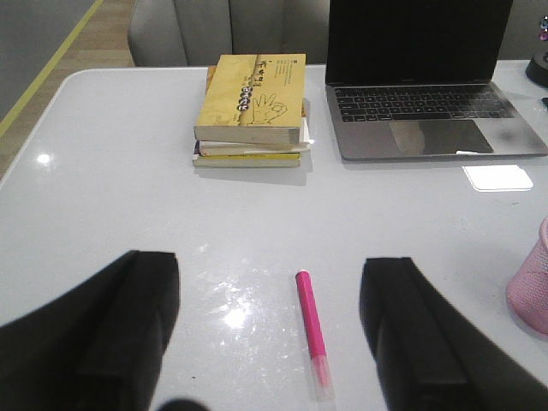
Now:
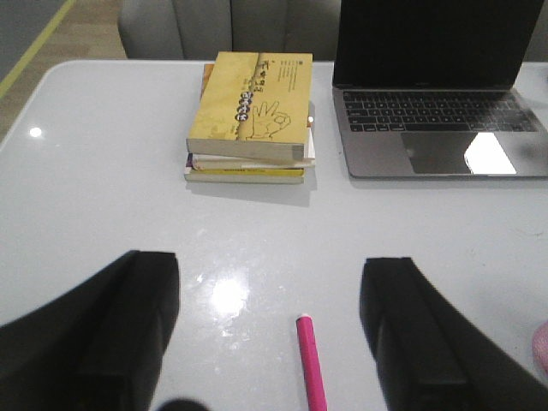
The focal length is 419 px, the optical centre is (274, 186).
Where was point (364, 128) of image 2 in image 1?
[354, 119]
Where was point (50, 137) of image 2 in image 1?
[70, 133]
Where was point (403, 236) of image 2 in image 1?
[391, 208]
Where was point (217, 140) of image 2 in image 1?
[221, 127]
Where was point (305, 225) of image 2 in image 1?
[302, 201]
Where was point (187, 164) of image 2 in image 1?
[195, 152]
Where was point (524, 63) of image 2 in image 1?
[499, 61]
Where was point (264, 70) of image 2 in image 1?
[262, 69]
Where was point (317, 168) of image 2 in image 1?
[312, 153]
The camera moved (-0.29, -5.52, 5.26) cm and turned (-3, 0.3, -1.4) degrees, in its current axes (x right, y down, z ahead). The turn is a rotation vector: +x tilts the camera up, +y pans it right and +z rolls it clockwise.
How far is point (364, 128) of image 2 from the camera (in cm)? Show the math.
Same point in image 1: (354, 119)
Lens distortion: small
Without the rotation = (354, 119) rotated by (3, -0.3, 1.4) degrees = (354, 98)
Shift in y = 98 - 128 = -30 px
Pixels from centre = 98 - 186 = -88 px
Depth = (focal length · move down - pixels from centre · move ahead) / shift = (419 · (-5.52) - (-88) · 5.26) / (-30) = (-2312.88 - (-462.88)) / (-30) = -1850 / (-30) = 61.7 cm
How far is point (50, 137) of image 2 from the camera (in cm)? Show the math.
Same point in image 1: (70, 133)
Lens distortion: small
Without the rotation = (70, 133) rotated by (3, -0.3, 1.4) degrees = (67, 105)
Shift in y = 105 - 137 = -32 px
Pixels from centre = 105 - 186 = -81 px
Depth = (focal length · move down - pixels from centre · move ahead) / shift = (419 · (-5.52) - (-81) · 5.26) / (-32) = (-2312.88 - (-426.06)) / (-32) = -1886.82 / (-32) = 59.0 cm
